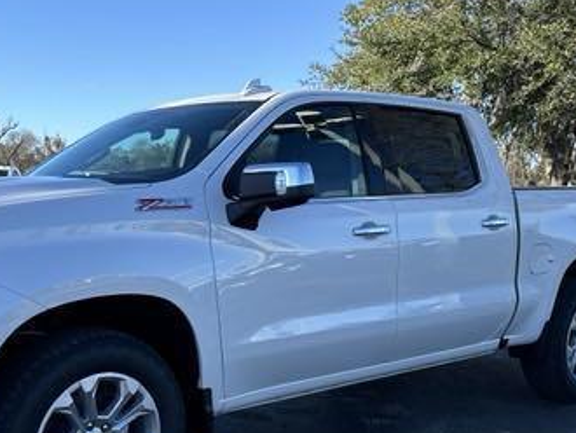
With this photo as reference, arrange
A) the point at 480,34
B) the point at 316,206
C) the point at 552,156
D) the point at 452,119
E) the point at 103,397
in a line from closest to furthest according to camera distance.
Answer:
the point at 103,397 → the point at 316,206 → the point at 452,119 → the point at 480,34 → the point at 552,156

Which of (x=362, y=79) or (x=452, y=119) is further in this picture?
(x=362, y=79)

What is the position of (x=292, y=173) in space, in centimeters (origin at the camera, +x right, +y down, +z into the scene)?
(1, -18, 364)

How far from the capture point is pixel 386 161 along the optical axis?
4735mm

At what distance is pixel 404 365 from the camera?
15.4ft

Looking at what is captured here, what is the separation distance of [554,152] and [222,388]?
72.9 feet

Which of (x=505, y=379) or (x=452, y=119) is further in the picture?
(x=505, y=379)

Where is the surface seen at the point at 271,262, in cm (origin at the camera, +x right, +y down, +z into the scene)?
(-8, 21, 390)

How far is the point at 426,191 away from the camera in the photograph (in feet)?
16.1

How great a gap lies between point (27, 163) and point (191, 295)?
59.9 meters

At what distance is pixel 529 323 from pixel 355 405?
120 cm

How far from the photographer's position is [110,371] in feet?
11.0

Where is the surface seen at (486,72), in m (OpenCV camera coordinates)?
(4.54, -3.31, 20.96)

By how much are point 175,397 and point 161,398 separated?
7 cm

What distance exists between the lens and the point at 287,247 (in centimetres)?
397

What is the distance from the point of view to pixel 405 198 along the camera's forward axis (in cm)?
470

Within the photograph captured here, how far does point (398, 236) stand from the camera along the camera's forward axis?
4538 mm

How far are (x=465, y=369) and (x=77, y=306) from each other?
426 cm

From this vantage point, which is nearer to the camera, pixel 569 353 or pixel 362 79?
pixel 569 353

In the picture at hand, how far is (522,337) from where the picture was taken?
5.51 meters

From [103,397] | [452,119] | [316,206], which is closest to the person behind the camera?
[103,397]

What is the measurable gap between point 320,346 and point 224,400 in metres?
0.57

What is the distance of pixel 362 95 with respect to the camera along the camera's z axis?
476 centimetres
